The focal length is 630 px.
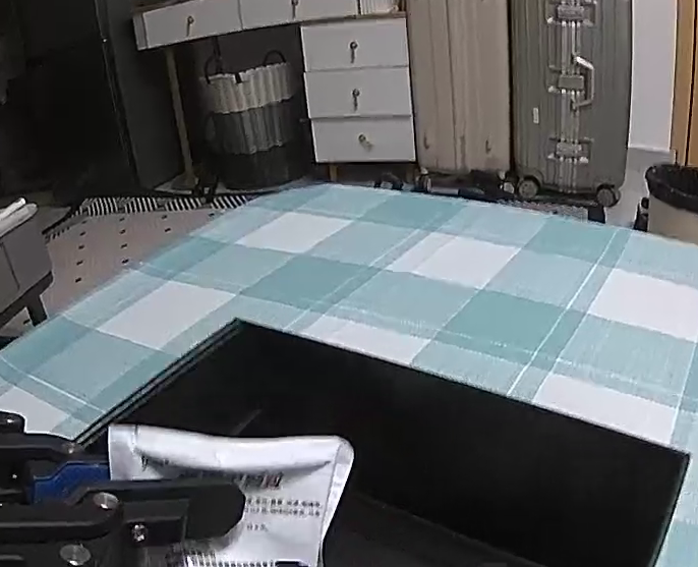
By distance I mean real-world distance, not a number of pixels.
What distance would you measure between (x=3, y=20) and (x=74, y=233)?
3.601 ft

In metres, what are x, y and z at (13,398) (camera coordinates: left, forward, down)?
(0.216, 0.355, 0.062)

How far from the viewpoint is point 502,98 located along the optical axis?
1.781m

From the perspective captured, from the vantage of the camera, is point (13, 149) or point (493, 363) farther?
point (13, 149)

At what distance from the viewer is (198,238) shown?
1.807ft

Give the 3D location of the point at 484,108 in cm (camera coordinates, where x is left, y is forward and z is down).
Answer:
(-39.5, 181.6, -54.3)

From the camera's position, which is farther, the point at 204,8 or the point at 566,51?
the point at 204,8

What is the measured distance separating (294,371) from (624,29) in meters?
1.715

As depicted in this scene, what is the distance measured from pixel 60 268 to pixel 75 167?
0.753m

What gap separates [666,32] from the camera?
1.906 metres

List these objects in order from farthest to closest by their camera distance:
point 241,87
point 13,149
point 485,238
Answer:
point 13,149
point 241,87
point 485,238

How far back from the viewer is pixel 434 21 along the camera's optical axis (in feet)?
5.726

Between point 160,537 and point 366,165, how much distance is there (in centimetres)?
200.2

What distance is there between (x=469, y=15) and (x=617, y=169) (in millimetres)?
632

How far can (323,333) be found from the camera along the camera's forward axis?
0.378m

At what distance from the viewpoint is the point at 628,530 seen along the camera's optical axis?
17.1 centimetres

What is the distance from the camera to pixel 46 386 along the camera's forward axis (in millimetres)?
363

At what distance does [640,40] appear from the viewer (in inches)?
77.16

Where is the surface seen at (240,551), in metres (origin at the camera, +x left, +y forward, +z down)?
(0.035, 0.179, 0.082)

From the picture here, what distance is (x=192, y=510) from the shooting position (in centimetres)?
16.4

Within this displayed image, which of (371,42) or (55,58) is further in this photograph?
(55,58)

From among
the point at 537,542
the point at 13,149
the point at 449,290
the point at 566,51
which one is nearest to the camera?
the point at 537,542

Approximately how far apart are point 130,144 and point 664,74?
1959 mm
